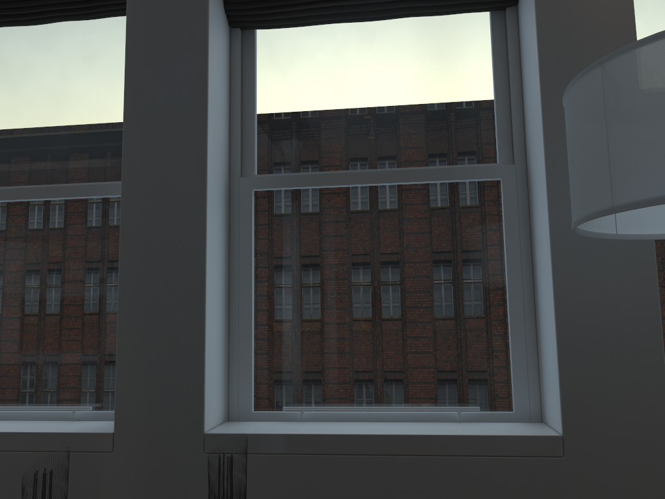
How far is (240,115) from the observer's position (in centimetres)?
291

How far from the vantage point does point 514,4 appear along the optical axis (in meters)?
2.79

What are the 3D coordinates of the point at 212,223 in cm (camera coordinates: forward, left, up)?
(259, 54, 12)

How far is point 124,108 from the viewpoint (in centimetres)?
262

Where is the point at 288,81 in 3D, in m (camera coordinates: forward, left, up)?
(2.93, 0.22, 0.86)

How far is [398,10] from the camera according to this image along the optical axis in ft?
9.24

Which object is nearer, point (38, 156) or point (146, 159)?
point (146, 159)

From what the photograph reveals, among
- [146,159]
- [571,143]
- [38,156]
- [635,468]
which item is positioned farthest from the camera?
[38,156]

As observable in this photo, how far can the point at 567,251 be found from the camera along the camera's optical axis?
7.57 feet

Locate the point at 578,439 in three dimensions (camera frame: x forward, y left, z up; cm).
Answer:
(222, -95, -73)

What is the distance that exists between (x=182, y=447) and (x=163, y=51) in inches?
68.9

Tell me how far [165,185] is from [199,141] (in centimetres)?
25

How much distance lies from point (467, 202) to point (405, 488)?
129 centimetres

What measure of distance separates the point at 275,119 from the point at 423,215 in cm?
90

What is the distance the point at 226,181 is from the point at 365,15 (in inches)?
42.1

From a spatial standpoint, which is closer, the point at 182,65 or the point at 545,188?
the point at 545,188

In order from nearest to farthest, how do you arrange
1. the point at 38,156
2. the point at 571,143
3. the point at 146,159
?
the point at 571,143 → the point at 146,159 → the point at 38,156

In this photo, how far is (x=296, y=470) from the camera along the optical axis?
2.33m

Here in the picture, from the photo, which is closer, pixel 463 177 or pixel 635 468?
pixel 635 468

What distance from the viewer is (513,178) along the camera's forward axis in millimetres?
2693

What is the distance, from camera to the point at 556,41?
2414 mm

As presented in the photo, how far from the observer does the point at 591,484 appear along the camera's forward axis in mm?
2190

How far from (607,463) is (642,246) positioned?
2.79 feet
